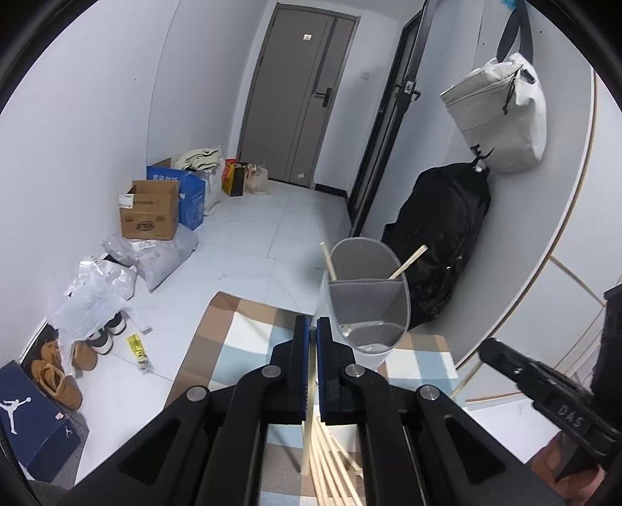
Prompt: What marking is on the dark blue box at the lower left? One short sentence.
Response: It has a white logo of a leaping figure.

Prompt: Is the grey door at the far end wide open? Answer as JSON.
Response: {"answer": "no"}

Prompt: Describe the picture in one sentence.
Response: A black gripper holds a thin stick above a cloth-covered surface with a divided holder and more sticks, in a white hallway with bags, boxes and shoes.

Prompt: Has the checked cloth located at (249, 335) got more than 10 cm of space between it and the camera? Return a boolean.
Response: true

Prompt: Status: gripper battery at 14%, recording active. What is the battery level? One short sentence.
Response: The gripper battery is at 14%.

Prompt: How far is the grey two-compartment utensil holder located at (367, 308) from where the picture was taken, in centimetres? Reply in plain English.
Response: The depth is 28.9 cm.

